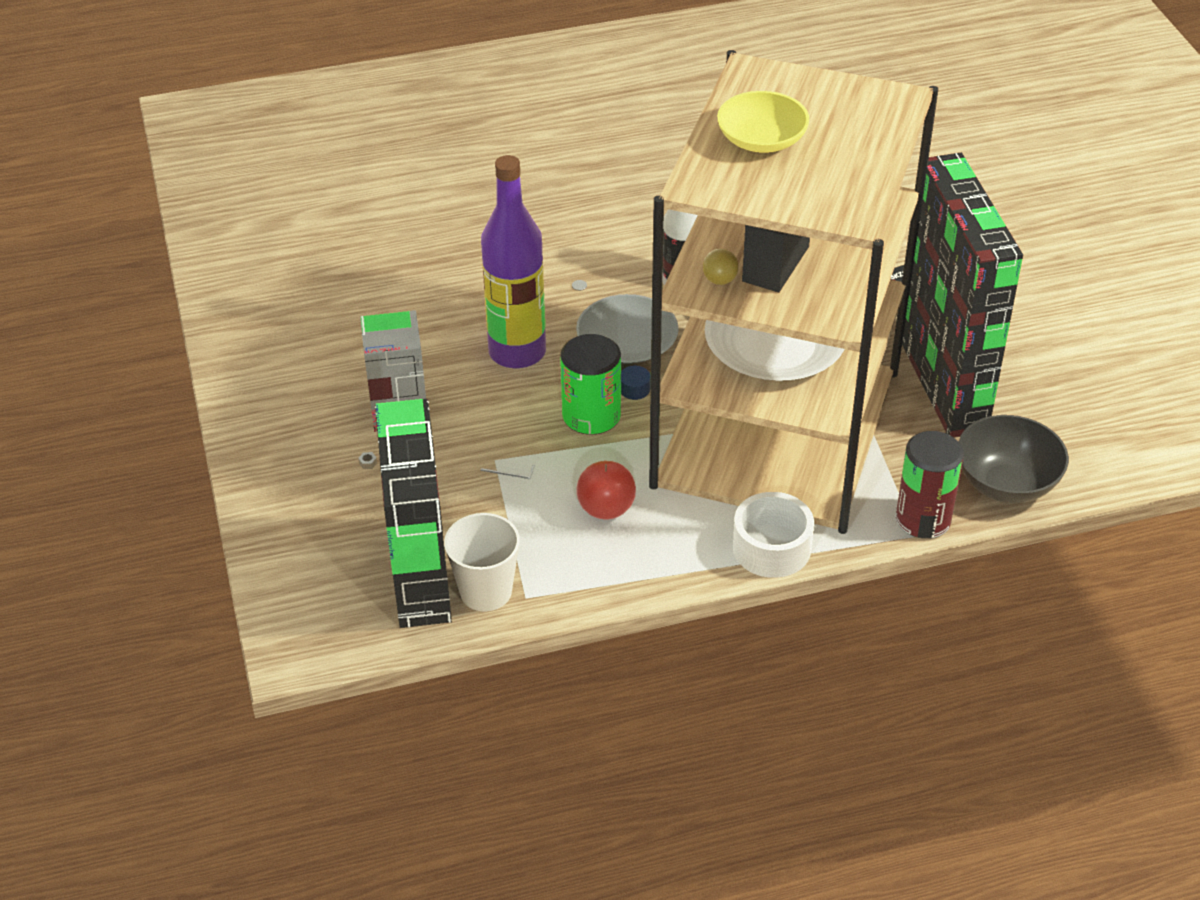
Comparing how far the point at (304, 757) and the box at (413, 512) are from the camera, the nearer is the box at (413, 512).
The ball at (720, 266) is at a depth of 208 centimeters.
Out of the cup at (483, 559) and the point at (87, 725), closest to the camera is the cup at (483, 559).
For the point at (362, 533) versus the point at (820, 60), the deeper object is the point at (820, 60).
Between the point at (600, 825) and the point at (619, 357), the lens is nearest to the point at (619, 357).
